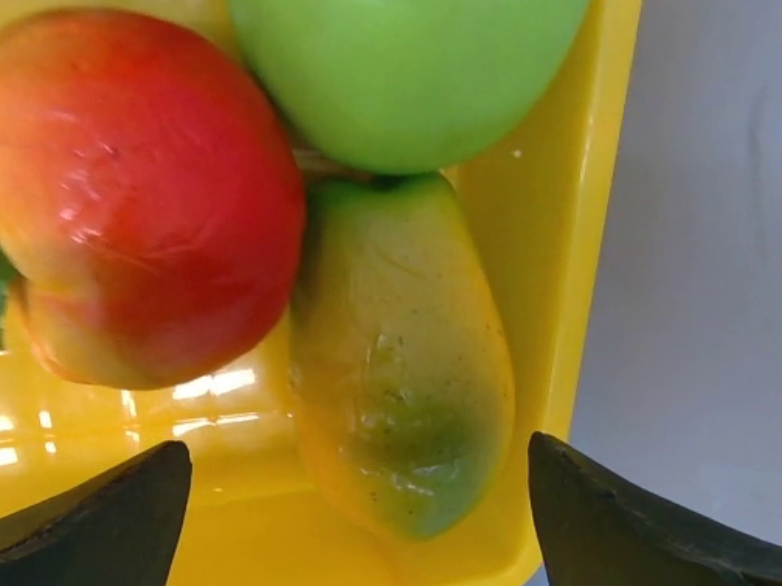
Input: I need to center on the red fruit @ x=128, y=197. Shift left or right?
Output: left
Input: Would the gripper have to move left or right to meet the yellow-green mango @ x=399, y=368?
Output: The answer is right.
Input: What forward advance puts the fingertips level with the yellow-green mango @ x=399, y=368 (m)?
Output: Around 0.017 m forward.
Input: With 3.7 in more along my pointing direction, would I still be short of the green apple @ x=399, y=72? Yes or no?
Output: No
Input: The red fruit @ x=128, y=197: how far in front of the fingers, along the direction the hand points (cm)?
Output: 1.5 cm along the approach axis.
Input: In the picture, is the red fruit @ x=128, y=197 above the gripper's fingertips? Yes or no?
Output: Yes.
